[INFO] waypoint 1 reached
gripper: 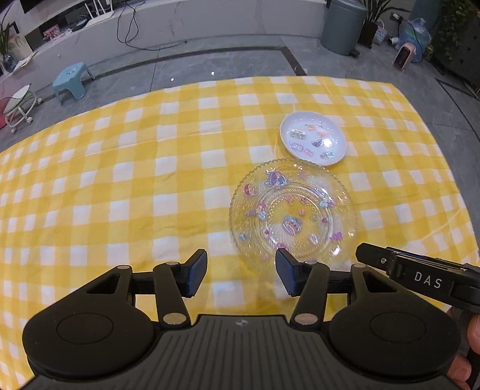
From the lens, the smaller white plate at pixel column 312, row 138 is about 0.296 m away.
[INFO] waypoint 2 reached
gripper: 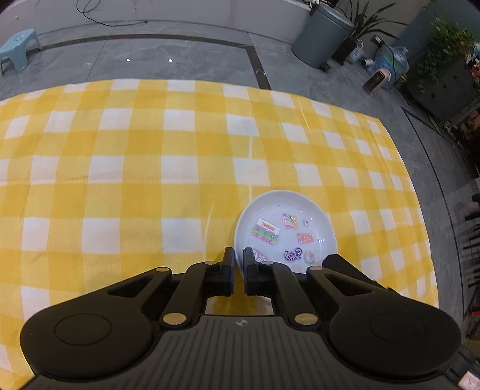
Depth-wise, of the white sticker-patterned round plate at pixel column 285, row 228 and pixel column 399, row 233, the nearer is the white sticker-patterned round plate at pixel column 285, row 228.
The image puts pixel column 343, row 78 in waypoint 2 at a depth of 1.252 m.
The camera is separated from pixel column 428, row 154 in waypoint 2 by 1.436 m.
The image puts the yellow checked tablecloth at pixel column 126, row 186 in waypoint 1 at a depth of 0.262 m.
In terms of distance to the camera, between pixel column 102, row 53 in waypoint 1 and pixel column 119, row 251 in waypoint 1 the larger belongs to pixel column 102, row 53 in waypoint 1.
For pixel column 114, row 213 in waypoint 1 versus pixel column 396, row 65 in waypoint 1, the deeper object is pixel column 396, row 65 in waypoint 1.
